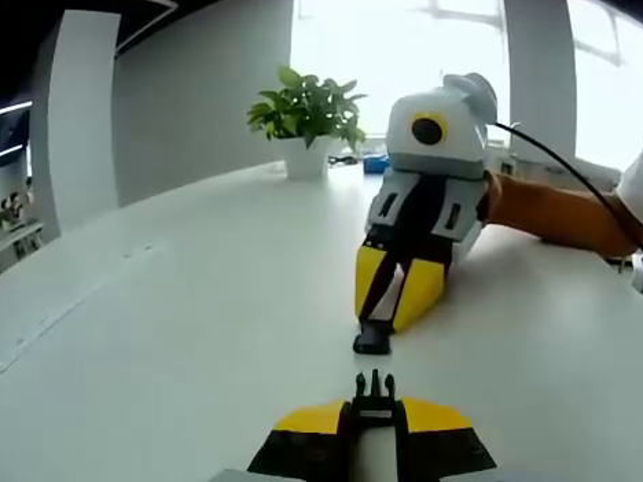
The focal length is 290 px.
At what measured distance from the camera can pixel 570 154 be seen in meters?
1.585

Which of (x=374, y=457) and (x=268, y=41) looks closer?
(x=374, y=457)

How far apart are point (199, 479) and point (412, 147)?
243 millimetres

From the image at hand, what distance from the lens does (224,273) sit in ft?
0.901

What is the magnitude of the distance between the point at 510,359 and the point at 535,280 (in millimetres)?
123

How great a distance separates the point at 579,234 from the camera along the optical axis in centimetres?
25.6

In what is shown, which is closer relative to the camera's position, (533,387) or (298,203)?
(533,387)

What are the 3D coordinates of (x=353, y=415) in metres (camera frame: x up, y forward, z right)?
(-0.077, 0.112, 0.012)

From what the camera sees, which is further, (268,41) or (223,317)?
(268,41)

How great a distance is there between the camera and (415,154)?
0.211 meters

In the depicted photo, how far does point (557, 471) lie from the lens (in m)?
0.061

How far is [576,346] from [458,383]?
0.317 feet

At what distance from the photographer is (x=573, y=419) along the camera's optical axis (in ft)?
0.267

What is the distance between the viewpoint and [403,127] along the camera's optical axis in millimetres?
200

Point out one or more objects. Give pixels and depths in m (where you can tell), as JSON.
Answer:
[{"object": "white counter", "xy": [117, 375]}, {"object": "white pot", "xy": [307, 161], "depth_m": 0.842}]

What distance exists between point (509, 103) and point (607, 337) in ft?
7.393

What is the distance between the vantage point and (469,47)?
1703 mm

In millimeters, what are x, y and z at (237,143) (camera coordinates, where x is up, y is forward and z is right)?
(826, 2307, -729)
